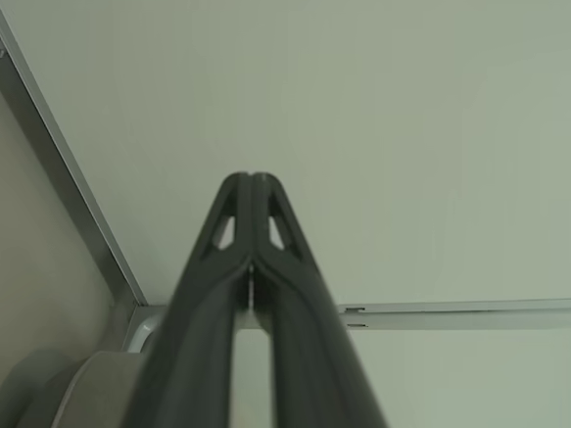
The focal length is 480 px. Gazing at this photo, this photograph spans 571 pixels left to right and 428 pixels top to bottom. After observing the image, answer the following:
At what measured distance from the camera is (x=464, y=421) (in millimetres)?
1049

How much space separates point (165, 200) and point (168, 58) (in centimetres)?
24.1

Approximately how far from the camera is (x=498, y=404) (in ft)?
3.270

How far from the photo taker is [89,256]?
87.6 cm

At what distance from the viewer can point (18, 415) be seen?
67.2 centimetres

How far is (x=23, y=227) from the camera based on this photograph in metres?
0.697

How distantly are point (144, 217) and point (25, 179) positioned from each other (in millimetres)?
192

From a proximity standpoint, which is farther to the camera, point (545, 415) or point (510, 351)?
point (545, 415)

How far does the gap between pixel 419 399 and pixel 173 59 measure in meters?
0.817

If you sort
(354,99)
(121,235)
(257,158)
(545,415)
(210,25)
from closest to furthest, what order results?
1. (210,25)
2. (354,99)
3. (257,158)
4. (121,235)
5. (545,415)

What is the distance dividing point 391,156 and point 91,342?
0.618 m

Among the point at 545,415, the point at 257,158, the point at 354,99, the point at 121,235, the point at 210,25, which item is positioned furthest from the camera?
the point at 545,415

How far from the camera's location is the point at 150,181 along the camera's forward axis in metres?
0.719

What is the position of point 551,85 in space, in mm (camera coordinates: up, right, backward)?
(150, 310, -573)

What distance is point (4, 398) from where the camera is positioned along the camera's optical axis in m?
0.647

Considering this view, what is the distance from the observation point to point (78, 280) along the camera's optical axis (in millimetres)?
835

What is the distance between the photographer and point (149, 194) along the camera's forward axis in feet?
2.411

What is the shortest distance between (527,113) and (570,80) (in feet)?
0.187

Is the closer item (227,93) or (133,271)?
(227,93)

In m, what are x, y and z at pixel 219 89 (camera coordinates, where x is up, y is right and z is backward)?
(0.162, -0.084, -0.609)

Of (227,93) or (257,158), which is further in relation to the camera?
(257,158)

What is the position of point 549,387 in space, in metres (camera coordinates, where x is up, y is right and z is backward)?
(-0.308, 0.471, -0.931)

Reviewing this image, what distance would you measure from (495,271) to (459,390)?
31.1cm
